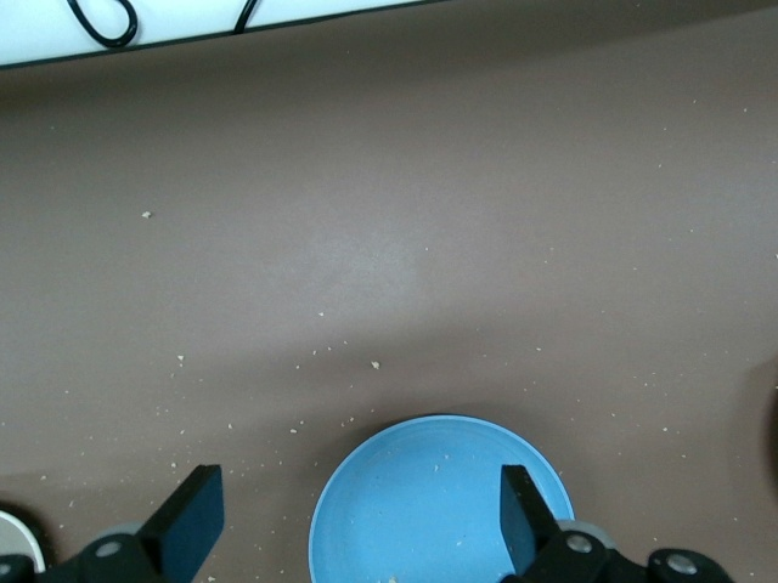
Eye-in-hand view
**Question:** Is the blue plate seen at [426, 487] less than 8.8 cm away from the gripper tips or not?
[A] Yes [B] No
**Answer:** B

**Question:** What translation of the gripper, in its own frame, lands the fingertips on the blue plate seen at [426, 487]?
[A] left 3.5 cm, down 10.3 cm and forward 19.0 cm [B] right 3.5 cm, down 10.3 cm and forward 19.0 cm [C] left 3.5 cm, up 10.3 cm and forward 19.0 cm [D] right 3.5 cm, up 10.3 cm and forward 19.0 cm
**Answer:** B

